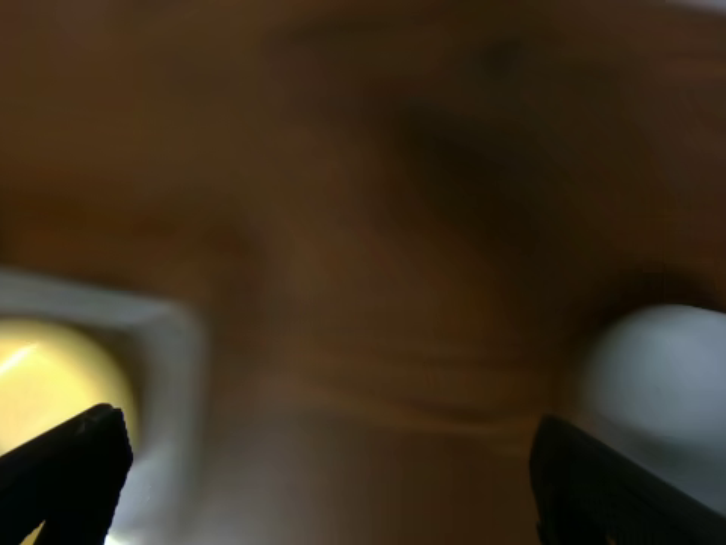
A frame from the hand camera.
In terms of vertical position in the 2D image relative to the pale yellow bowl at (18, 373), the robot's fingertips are further down.
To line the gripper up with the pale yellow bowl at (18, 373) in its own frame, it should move 7.5in left and 4.5in down.
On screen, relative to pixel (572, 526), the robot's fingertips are higher.
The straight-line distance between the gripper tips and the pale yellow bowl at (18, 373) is 11.2in.
